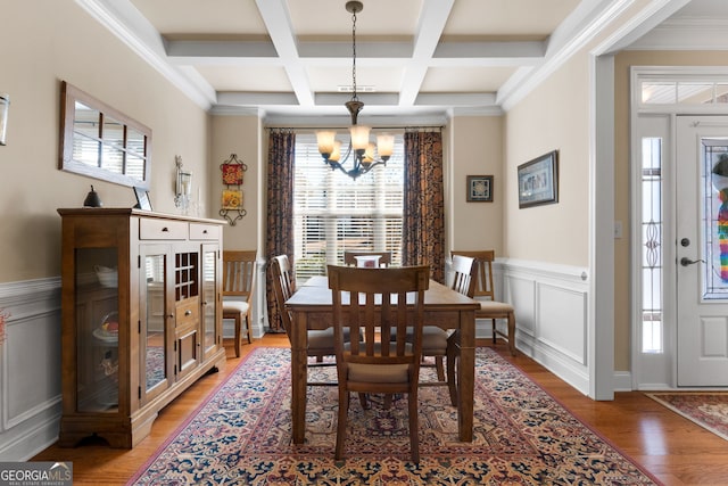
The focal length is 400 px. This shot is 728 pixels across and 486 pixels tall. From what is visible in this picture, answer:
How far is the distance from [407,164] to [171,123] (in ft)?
8.91

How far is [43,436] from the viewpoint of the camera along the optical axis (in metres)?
2.16

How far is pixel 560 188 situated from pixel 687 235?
0.95 m

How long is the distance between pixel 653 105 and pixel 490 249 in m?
2.23

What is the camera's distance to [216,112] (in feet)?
15.7

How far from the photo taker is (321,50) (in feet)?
11.4

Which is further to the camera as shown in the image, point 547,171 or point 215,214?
point 215,214

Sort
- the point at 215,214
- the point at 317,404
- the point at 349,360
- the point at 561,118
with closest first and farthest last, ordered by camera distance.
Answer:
the point at 349,360 → the point at 317,404 → the point at 561,118 → the point at 215,214

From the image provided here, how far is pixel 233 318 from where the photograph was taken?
3.91 metres

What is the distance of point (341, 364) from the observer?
2.03 metres

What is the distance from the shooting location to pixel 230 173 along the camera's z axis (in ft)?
15.7

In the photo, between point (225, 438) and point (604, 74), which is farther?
point (604, 74)

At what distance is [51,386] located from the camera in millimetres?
2244

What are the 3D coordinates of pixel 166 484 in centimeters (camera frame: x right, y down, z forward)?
(-92, 113, 186)

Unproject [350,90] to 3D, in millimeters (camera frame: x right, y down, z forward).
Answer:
(-149, -1740, 4555)

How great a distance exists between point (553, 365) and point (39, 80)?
417 cm

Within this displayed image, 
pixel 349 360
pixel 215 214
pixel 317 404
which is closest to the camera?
pixel 349 360

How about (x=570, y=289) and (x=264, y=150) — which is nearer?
(x=570, y=289)

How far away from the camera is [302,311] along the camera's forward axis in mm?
2176

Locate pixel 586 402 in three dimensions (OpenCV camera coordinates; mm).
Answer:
(1583, 1133, 2840)

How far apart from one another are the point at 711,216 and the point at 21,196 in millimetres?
4511

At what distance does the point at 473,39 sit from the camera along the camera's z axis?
344cm

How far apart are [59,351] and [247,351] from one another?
202 cm
